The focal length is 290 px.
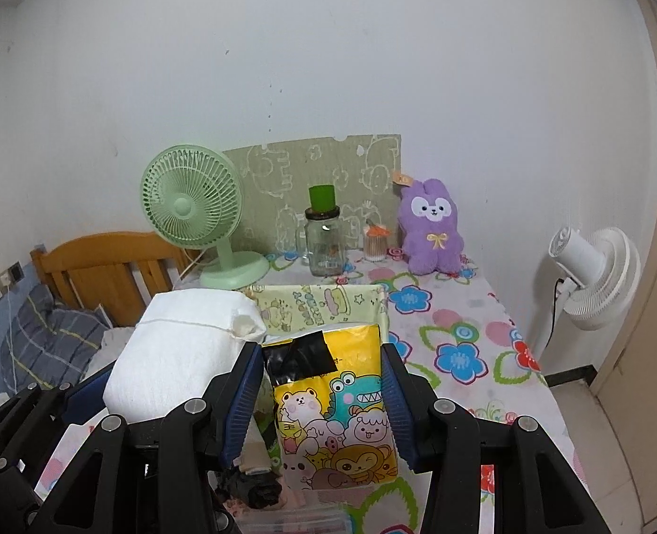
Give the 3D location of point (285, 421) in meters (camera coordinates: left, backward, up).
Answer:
(0.018, -0.109, -0.065)

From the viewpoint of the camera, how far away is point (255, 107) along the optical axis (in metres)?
0.601

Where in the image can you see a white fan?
(595, 274)

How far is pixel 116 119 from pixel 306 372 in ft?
2.995

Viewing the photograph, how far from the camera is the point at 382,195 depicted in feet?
2.240

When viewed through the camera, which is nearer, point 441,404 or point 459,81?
point 441,404

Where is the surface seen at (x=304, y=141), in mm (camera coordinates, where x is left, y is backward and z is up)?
(54, -636, 295)

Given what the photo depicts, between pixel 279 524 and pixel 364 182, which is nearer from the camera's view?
pixel 279 524

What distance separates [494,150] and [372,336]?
70.5 centimetres

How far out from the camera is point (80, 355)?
661mm

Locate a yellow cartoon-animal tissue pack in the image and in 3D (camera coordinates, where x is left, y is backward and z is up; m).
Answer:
(330, 407), at (-0.001, -0.107, -0.056)

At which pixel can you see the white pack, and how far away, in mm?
(180, 359), 121 mm

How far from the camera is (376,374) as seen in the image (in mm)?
107

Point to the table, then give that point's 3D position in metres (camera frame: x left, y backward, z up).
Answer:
(458, 359), at (-0.187, -0.372, -0.131)

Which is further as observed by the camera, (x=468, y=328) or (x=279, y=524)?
(x=468, y=328)

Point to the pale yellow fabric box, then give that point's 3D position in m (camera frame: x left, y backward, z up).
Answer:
[322, 307], at (0.009, -0.407, -0.057)

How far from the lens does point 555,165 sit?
0.585m

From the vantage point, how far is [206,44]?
1.695ft

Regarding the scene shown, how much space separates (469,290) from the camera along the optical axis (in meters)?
0.524

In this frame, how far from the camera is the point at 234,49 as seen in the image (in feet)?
1.732

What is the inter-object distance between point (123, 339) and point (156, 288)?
0.240 meters

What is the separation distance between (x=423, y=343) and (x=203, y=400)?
0.391 meters
